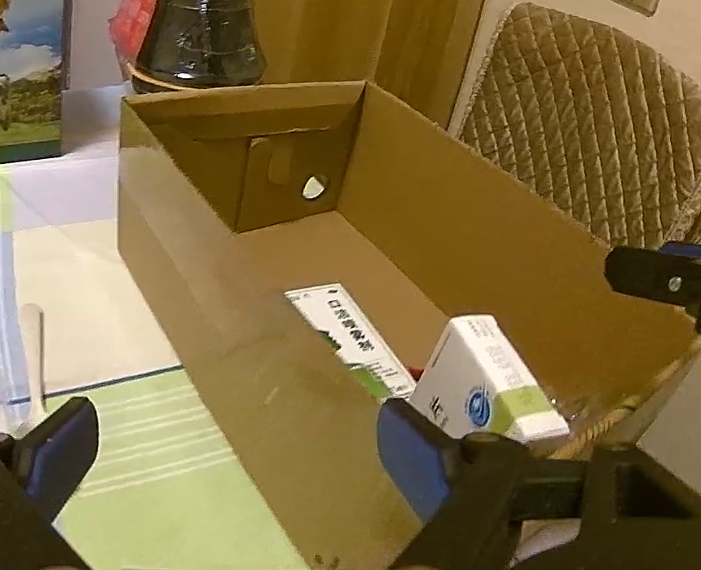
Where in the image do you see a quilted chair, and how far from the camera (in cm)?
(603, 126), 75.9 cm

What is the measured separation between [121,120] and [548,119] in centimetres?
64.6

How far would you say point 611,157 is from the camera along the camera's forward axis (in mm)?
753

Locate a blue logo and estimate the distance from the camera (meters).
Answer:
(478, 397), 0.249 meters

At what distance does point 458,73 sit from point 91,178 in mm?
711

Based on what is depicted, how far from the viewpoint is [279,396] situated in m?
0.268

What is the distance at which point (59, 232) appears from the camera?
0.443 m

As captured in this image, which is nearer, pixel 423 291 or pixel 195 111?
pixel 195 111

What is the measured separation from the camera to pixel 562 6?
0.824 m

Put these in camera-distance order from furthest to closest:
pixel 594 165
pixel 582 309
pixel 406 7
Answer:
pixel 406 7, pixel 594 165, pixel 582 309

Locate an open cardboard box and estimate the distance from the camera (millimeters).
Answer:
(456, 200), 443 millimeters

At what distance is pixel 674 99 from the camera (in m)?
0.666

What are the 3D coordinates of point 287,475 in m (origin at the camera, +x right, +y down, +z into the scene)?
(-0.028, 0.091, 0.280)

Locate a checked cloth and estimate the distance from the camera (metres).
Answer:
(57, 265), 0.414 metres

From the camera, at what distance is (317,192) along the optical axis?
53.6cm

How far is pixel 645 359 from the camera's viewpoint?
0.339 meters

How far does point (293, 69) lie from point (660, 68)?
50.8 centimetres

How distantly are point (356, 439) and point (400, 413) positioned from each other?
0.094 meters

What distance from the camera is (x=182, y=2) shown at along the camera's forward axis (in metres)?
0.476

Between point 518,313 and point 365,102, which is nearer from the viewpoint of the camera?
point 518,313

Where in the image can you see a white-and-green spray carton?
(346, 342)

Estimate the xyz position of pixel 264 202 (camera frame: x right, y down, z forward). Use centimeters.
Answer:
(-7.1, -6.8, 49.6)
